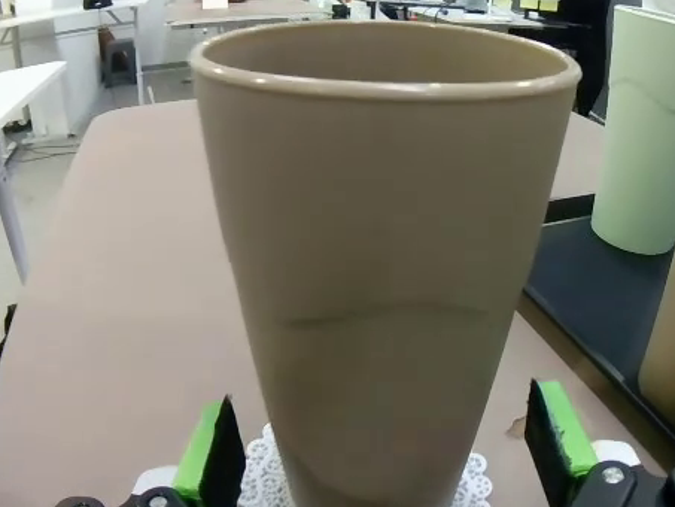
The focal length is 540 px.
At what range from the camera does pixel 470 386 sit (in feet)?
0.42

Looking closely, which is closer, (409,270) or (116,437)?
(409,270)

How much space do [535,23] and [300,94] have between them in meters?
2.33

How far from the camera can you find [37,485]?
18.6cm

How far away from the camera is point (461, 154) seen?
0.09m

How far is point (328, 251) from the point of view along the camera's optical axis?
3.85 inches

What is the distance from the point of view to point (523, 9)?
2074 mm

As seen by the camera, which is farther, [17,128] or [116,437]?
[17,128]

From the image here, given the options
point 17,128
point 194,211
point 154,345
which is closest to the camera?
point 154,345

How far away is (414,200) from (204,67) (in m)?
0.05

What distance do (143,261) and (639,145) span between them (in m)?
0.32

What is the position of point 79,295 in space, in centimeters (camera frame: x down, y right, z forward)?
(2.7, -15.4, 29.8)

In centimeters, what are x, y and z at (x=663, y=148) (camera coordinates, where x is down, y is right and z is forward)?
(-6.2, 19.6, 28.0)

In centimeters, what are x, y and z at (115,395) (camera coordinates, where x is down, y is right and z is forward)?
(6.7, -10.4, 23.2)

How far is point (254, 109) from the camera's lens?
0.285 ft

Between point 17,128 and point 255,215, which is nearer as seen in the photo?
point 255,215

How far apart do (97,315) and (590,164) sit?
43.4cm

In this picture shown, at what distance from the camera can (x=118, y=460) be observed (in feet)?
0.66

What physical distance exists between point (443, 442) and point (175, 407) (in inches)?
5.42

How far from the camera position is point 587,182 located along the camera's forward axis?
0.43 m

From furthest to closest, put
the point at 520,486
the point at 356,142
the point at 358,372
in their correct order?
the point at 520,486, the point at 358,372, the point at 356,142

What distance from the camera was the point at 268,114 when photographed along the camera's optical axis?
3.38 inches

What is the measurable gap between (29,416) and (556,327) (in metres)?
0.26
